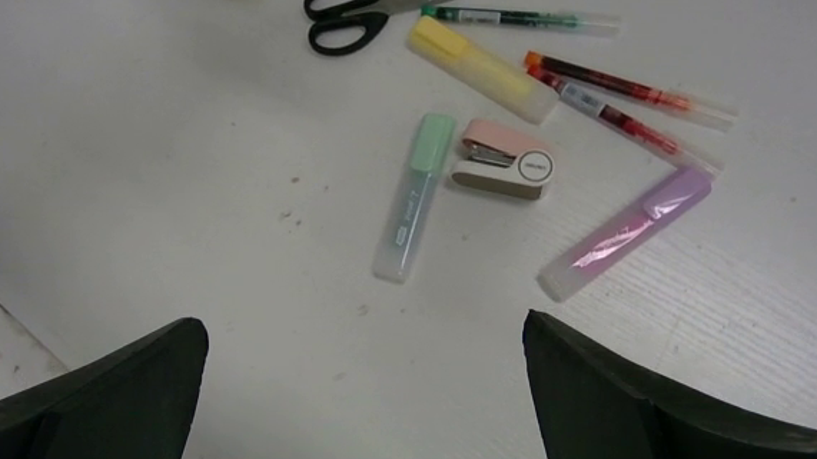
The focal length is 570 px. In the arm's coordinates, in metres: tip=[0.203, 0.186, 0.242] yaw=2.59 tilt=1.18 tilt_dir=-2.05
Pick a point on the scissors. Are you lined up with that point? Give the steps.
Scissors: at (369, 12)
Going straight down, the gripper lands at: (437, 387)
Offset right in the image ≈ -0.038 m
Offset up in the image ≈ 0.278 m
Image right, in the arm's axes = (cos(yaw), sin(yaw)) = (cos(2.59), sin(2.59)) = (-0.852, 0.524)
Image up, in the arm's axes = (-sin(yaw), cos(yaw)) = (-0.524, -0.852)
Move = offset right * image right + offset up * image up = -0.038 * (-0.852, 0.524) + 0.278 * (-0.524, -0.852) = (-0.113, -0.257) m
Target = tip + move = (0.203, 0.186) + (-0.113, -0.257) = (0.090, -0.071) m
Distance to move = sqrt((-0.113)^2 + (-0.257)^2) = 0.281 m
Lined up (within 0.02 m)? 0.281 >= 0.02, so no
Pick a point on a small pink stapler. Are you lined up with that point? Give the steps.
Small pink stapler: at (505, 162)
Going straight down, the gripper lands at: (437, 387)
Offset right in the image ≈ 0.052 m
Offset up in the image ≈ 0.139 m
Image right, in the arm's axes = (cos(yaw), sin(yaw)) = (cos(2.59), sin(2.59)) = (-0.852, 0.524)
Image up, in the arm's axes = (-sin(yaw), cos(yaw)) = (-0.524, -0.852)
Move = offset right * image right + offset up * image up = 0.052 * (-0.852, 0.524) + 0.139 * (-0.524, -0.852) = (-0.117, -0.091) m
Target = tip + move = (0.203, 0.186) + (-0.117, -0.091) = (0.086, 0.095) m
Distance to move = sqrt((-0.117)^2 + (-0.091)^2) = 0.148 m
Lined up (within 0.02 m)? 0.148 >= 0.02, so no
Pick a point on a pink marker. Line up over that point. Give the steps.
Pink marker: at (664, 202)
Going straight down, the gripper lands at: (437, 387)
Offset right in the image ≈ 0.147 m
Offset up in the image ≈ 0.108 m
Image right, in the arm's axes = (cos(yaw), sin(yaw)) = (cos(2.59), sin(2.59)) = (-0.852, 0.524)
Image up, in the arm's axes = (-sin(yaw), cos(yaw)) = (-0.524, -0.852)
Move = offset right * image right + offset up * image up = 0.147 * (-0.852, 0.524) + 0.108 * (-0.524, -0.852) = (-0.182, -0.015) m
Target = tip + move = (0.203, 0.186) + (-0.182, -0.015) = (0.021, 0.171) m
Distance to move = sqrt((-0.182)^2 + (-0.015)^2) = 0.183 m
Lined up before the move (within 0.02 m)? 0.183 >= 0.02, so no
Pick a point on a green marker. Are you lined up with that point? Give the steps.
Green marker: at (563, 22)
Going straight down, the gripper lands at: (437, 387)
Offset right in the image ≈ 0.100 m
Offset up in the image ≈ 0.248 m
Image right, in the arm's axes = (cos(yaw), sin(yaw)) = (cos(2.59), sin(2.59)) = (-0.852, 0.524)
Image up, in the arm's axes = (-sin(yaw), cos(yaw)) = (-0.524, -0.852)
Move = offset right * image right + offset up * image up = 0.100 * (-0.852, 0.524) + 0.248 * (-0.524, -0.852) = (-0.215, -0.159) m
Target = tip + move = (0.203, 0.186) + (-0.215, -0.159) = (-0.012, 0.027) m
Distance to move = sqrt((-0.215)^2 + (-0.159)^2) = 0.267 m
Lined up (within 0.02 m)? 0.267 >= 0.02, so no
